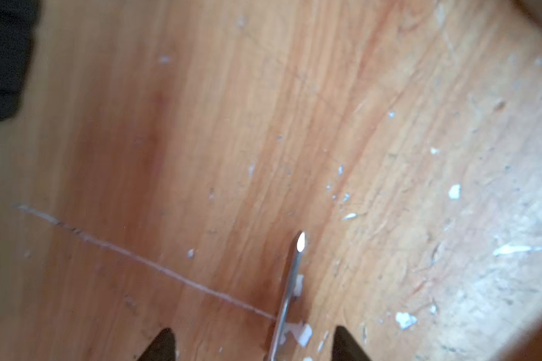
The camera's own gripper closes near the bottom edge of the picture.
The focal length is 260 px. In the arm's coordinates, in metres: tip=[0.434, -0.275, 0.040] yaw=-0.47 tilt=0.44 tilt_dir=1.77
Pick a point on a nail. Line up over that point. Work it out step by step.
Nail: at (287, 299)
Spot straight below the gripper: (269, 302)
Offset right in the picture ≈ 0.009 m
Offset up in the picture ≈ 0.002 m
Picture right, in the arm's axes = (cos(yaw), sin(yaw)) = (cos(-0.47), sin(-0.47)) = (0.892, -0.453)
Picture up, in the arm's axes = (-sin(yaw), cos(yaw)) = (0.453, 0.892)
Move = offset right × picture right + offset up × picture up = 0.009 × (0.892, -0.453) + 0.002 × (0.453, 0.892) = (0.009, -0.002) m
Goal = tip + move = (0.434, -0.275) + (0.009, -0.002) = (0.443, -0.277) m
Length of the move = √(0.009² + (-0.002)²) = 0.009 m
Lined up already (within 0.02 m)? 0.009 < 0.02, so yes
